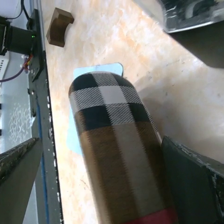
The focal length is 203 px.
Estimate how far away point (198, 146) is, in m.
0.165
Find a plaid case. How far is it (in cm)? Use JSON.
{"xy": [119, 149], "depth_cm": 13.2}
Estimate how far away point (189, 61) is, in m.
0.175
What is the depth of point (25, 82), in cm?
59.5
